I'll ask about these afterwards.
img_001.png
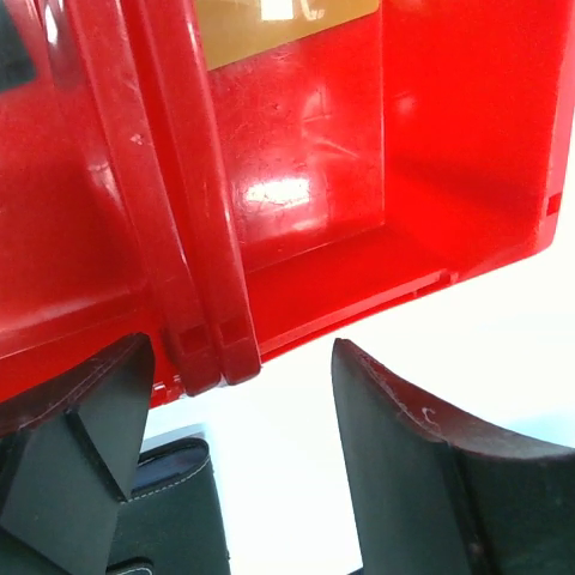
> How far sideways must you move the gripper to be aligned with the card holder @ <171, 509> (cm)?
2.9 cm left.
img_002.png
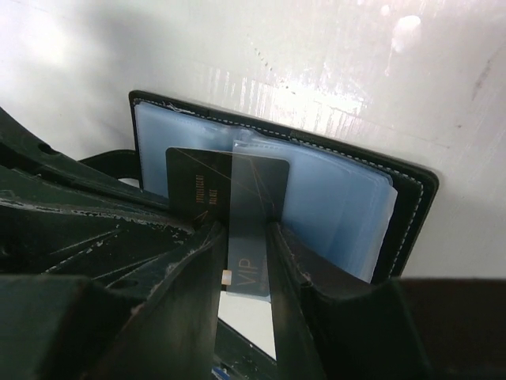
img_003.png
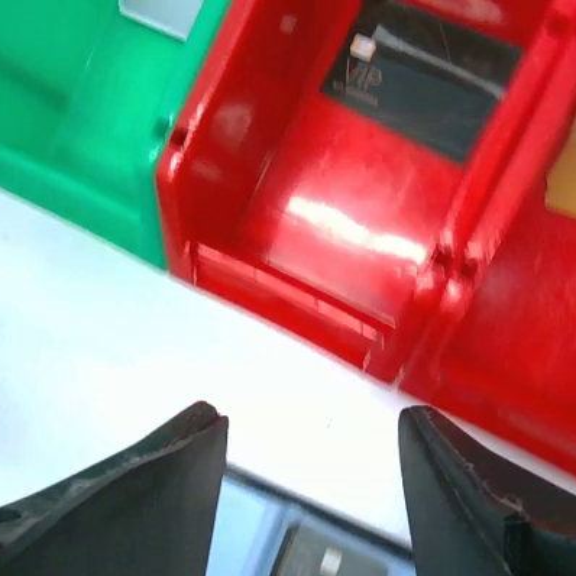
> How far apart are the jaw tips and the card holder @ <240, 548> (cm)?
Approx. 17.6 cm.
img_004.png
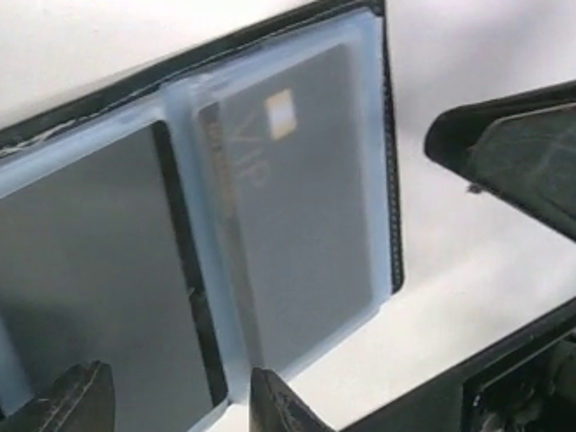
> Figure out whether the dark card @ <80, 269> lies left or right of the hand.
Left.
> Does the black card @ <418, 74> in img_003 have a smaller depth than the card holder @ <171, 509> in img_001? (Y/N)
N.
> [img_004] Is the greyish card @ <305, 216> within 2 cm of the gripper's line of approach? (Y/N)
N.
